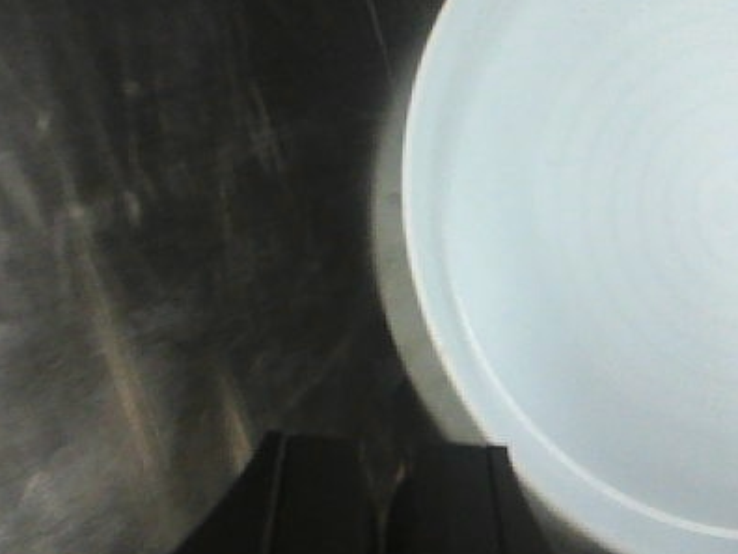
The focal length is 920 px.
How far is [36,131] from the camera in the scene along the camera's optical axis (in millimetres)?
214

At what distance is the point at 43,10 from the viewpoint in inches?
8.58

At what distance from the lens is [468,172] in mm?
226

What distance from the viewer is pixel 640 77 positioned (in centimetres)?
23.8

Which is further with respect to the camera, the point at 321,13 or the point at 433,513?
the point at 321,13

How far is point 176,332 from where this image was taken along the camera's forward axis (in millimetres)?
213

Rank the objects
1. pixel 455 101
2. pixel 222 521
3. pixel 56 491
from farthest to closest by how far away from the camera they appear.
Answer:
pixel 455 101 > pixel 56 491 > pixel 222 521

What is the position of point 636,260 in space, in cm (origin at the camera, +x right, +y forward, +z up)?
(6.7, 23.1, 0.4)

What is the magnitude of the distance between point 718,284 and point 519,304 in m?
0.05

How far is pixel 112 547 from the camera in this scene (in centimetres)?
20.5

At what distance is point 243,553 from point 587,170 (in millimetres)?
170

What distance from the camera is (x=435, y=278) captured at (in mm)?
219

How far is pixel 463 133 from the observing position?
0.742 feet

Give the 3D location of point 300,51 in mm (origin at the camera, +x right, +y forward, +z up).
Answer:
(-16, 224, 54)

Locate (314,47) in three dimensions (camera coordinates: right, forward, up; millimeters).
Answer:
(-13, 225, 55)

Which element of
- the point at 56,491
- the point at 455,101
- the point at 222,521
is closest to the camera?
the point at 222,521

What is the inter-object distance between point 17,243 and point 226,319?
0.164ft

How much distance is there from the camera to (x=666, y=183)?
235mm

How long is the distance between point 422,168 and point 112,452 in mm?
97

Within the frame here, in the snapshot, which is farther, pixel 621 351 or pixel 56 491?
pixel 621 351

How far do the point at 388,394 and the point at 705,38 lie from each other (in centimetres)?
12.4

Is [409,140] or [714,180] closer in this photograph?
[409,140]
